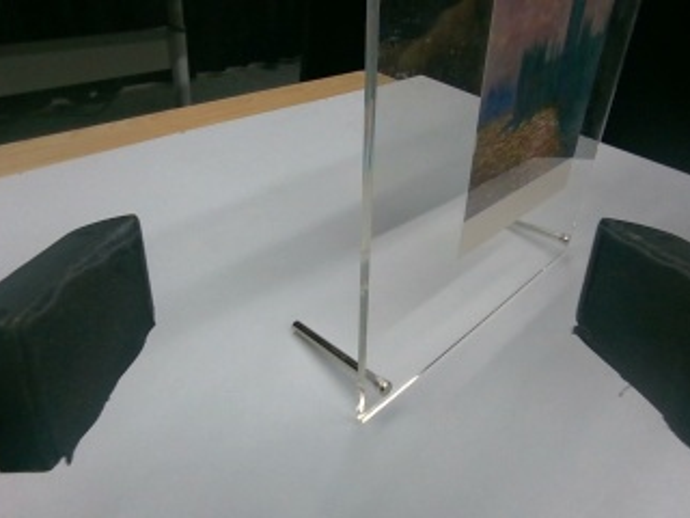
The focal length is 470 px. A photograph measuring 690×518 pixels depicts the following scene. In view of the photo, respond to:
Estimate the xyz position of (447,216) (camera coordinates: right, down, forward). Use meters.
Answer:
(0.052, -0.021, 0.239)

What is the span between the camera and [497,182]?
24.5 cm

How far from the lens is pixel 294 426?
8.89 inches

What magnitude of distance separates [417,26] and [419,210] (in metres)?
0.076

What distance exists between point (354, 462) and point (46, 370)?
18.0 cm

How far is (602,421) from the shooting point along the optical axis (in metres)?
0.251

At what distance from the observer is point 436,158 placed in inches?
7.88

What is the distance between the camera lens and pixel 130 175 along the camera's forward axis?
387mm

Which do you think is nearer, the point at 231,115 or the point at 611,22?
the point at 611,22

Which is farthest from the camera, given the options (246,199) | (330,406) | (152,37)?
(152,37)

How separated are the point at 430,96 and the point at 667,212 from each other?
38.9 cm

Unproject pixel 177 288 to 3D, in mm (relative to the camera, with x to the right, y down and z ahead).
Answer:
(-105, 18, 290)

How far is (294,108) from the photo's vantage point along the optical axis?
1.787ft

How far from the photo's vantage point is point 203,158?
42.5 cm

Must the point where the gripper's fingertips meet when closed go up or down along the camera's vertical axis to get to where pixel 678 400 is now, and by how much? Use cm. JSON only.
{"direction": "down", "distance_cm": 2.6}

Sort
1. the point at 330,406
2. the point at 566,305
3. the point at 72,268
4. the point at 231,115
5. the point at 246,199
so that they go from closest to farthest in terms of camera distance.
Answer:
the point at 72,268 → the point at 330,406 → the point at 566,305 → the point at 246,199 → the point at 231,115

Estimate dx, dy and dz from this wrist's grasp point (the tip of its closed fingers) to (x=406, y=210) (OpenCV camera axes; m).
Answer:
(0.024, -0.016, 0.094)

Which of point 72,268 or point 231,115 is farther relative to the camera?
point 231,115

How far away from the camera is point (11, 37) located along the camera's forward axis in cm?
154.7

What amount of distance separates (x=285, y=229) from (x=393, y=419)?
17.2 cm

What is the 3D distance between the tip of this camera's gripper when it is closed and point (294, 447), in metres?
0.145

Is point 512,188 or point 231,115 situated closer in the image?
point 512,188

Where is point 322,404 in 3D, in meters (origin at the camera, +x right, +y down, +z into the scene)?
(-0.012, 0.074, 0.237)

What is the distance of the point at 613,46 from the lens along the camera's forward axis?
28.0 centimetres

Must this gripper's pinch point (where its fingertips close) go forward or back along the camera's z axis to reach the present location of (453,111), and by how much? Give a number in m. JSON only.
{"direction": "forward", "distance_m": 0.088}

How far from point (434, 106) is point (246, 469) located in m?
0.174

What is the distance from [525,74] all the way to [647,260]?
17.4 cm
